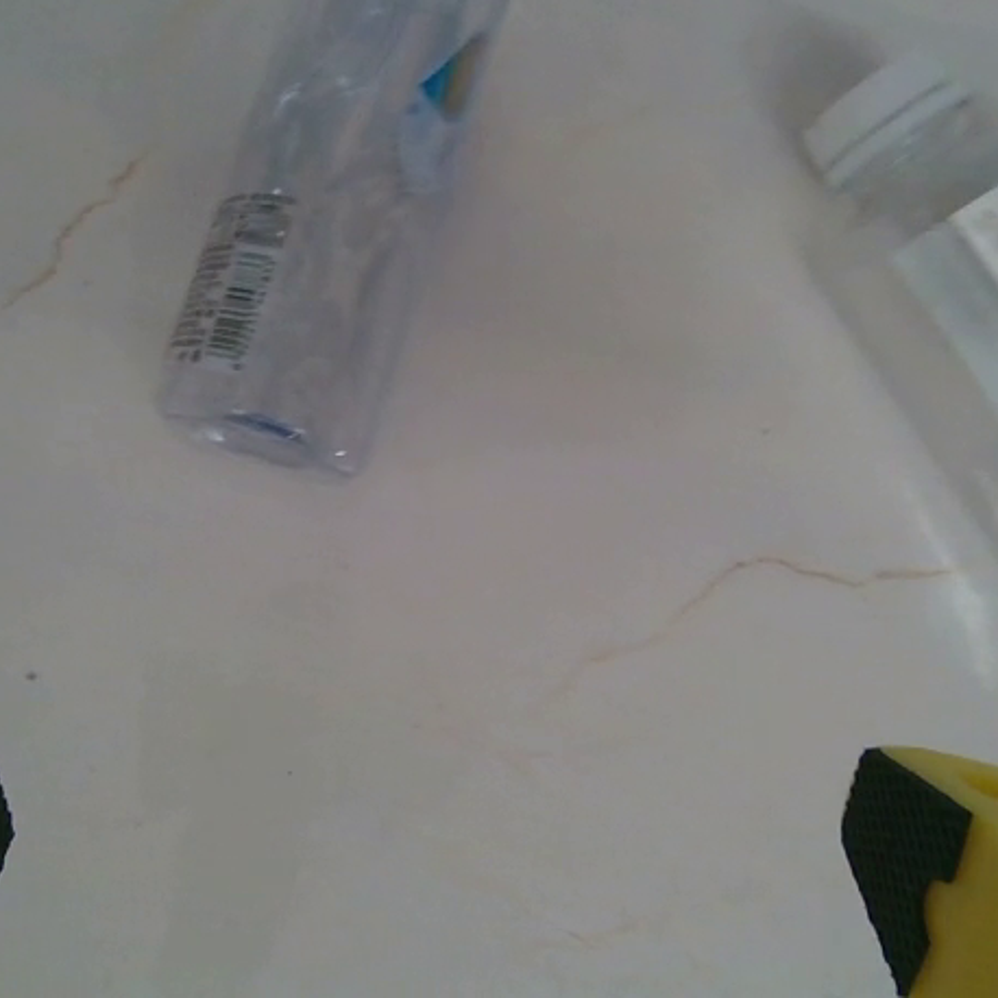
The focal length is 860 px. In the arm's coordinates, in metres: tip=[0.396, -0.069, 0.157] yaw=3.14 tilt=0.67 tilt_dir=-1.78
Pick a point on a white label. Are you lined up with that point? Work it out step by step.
White label: pixel (994, 323)
Spot straight below the gripper: (337, 710)
Offset right in the image ≈ 0.169 m
Offset up in the image ≈ 0.097 m
Image right, in the arm's axes = (cos(yaw), sin(yaw)) = (cos(3.14), sin(3.14)) = (-1.000, 0.002)
Image up, in the arm's axes = (-sin(yaw), cos(yaw)) = (-0.002, -1.000)
Move = offset right * image right + offset up * image up = 0.169 * (-1.000, 0.002) + 0.097 * (-0.002, -1.000) = (-0.169, -0.097) m
New position = tip + move = (0.396, -0.069) + (-0.169, -0.097) = (0.227, -0.166) m
Distance to move = sqrt((-0.169)^2 + (-0.097)^2) = 0.195 m
Lined up (within 0.02 m)? 0.195 >= 0.02, so no
